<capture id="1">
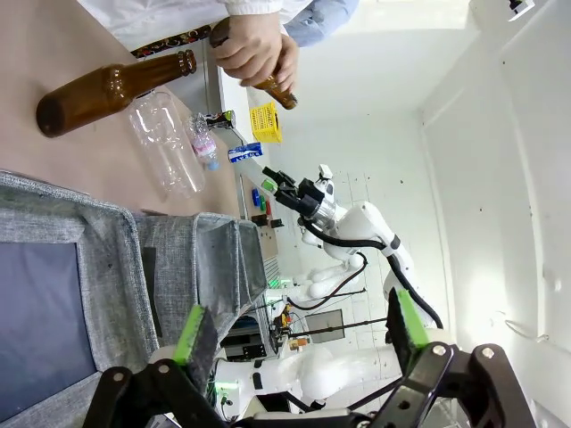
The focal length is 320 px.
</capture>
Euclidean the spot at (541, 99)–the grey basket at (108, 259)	230.6 cm.
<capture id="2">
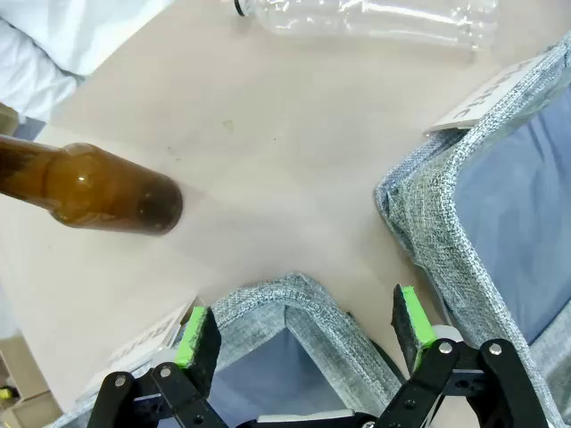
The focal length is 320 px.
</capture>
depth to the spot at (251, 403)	24.5 cm.
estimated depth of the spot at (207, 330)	12.1 cm.
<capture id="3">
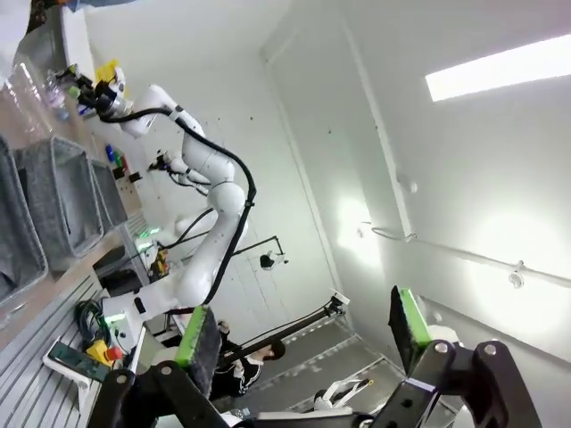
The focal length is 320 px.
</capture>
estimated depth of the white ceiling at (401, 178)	234.2 cm.
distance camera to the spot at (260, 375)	392.9 cm.
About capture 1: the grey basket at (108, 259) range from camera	36.1 cm.
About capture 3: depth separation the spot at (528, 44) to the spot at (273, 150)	275.5 cm.
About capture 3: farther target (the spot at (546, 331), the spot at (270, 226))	The spot at (270, 226).
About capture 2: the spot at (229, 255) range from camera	25.7 cm.
